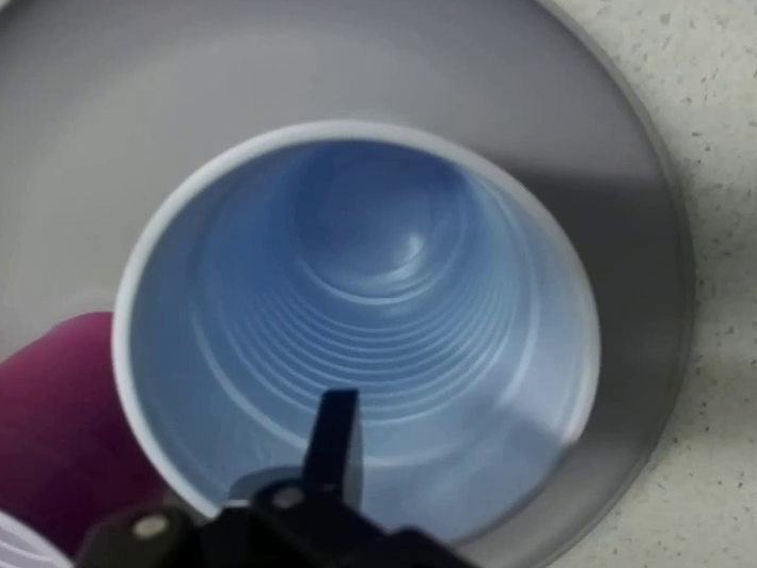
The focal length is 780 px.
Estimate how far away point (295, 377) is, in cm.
21.0
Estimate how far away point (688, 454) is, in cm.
30.7
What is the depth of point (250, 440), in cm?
18.0
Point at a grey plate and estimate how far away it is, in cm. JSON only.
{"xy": [148, 56], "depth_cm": 23.6}
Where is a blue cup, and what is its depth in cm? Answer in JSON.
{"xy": [353, 261], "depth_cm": 26.5}
